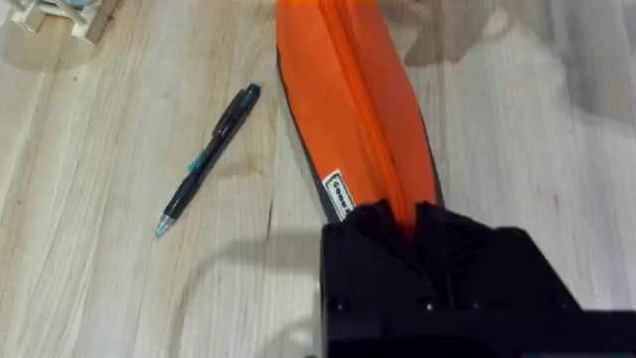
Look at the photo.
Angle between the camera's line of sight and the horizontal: 73 degrees
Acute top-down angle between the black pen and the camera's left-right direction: 60 degrees
